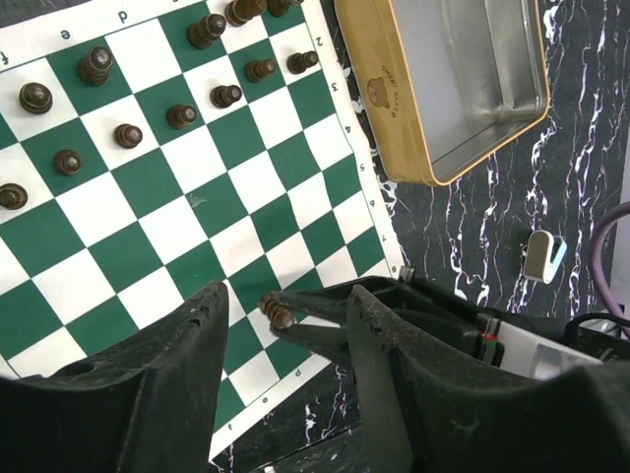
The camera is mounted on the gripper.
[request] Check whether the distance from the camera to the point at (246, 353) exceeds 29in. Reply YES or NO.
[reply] NO.
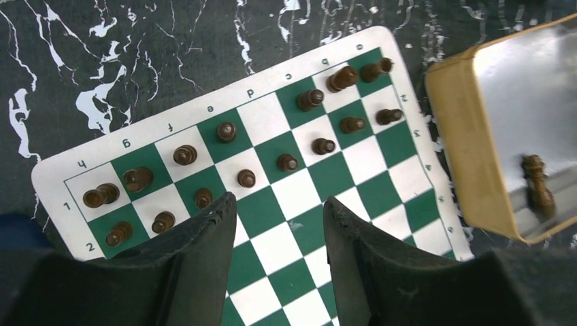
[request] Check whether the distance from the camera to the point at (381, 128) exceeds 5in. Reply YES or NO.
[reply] YES.
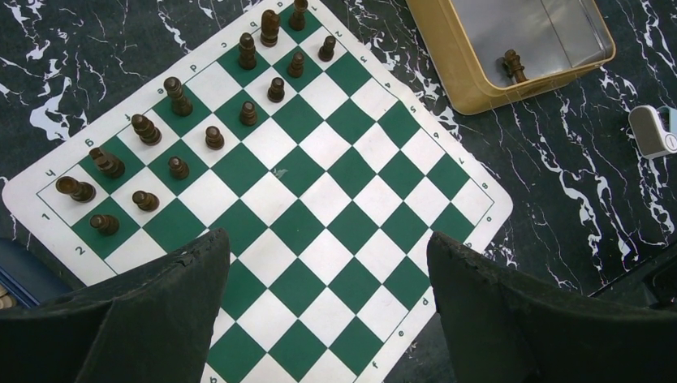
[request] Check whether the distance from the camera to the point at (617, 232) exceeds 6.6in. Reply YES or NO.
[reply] YES.
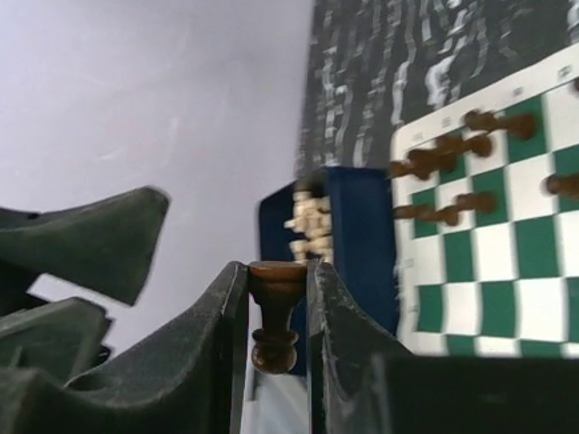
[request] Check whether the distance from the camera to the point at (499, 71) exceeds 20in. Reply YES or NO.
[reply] NO.
